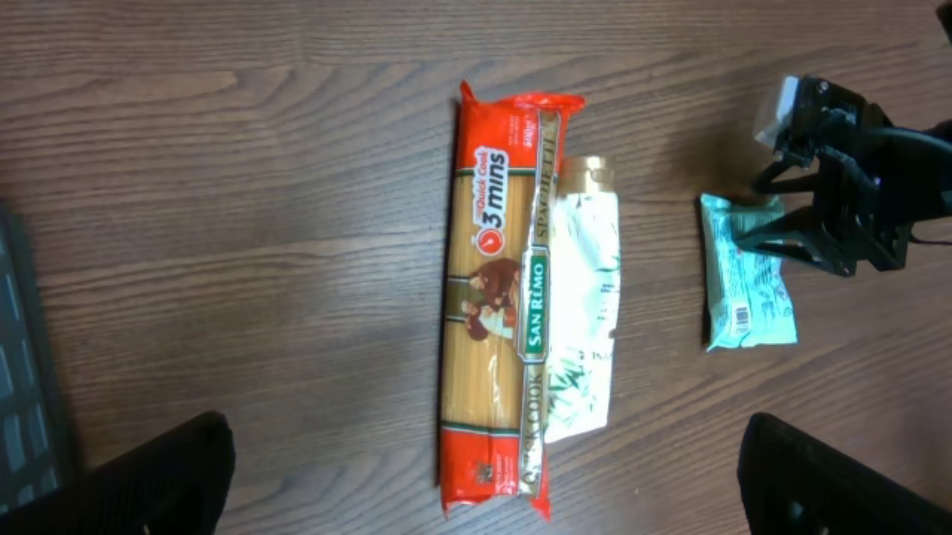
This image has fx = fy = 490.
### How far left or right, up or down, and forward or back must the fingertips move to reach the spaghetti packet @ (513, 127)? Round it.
right 0.02 meters, then up 0.01 meters, then forward 0.27 meters

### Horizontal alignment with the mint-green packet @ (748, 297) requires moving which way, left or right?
right

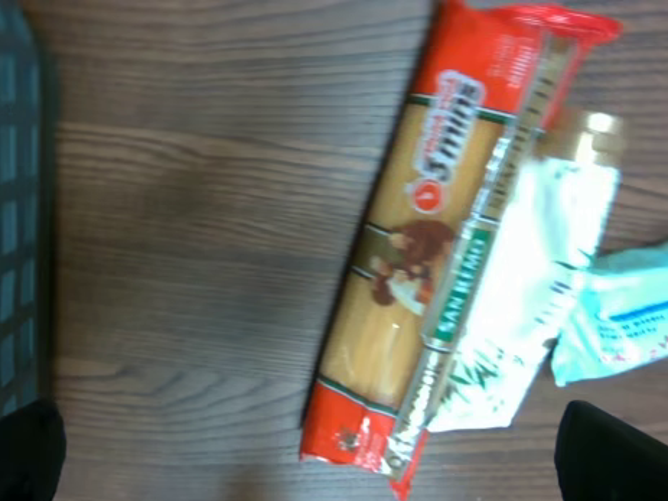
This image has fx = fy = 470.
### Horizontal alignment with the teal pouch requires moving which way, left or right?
right

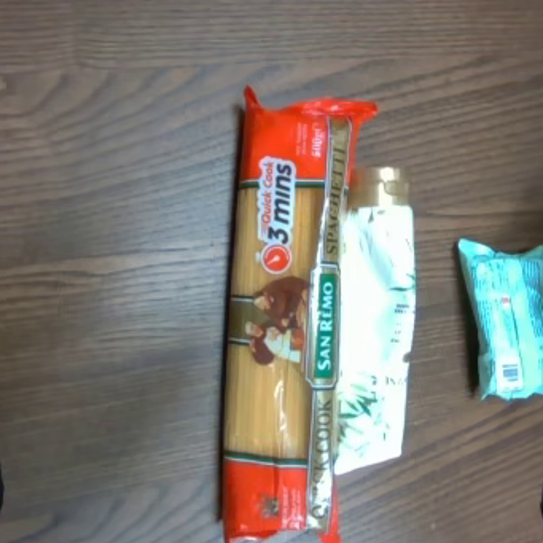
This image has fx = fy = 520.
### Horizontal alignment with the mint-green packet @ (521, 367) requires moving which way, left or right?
right

